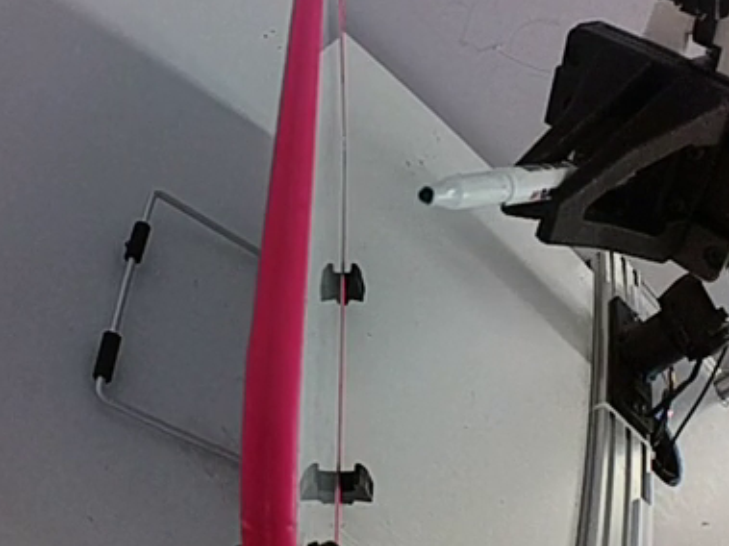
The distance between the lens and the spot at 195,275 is 41 cm.
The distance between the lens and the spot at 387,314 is 51 cm.
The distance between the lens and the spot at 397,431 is 45 cm.
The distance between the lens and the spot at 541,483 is 52 cm.
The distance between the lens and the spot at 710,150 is 20 cm.
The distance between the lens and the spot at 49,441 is 29 cm.
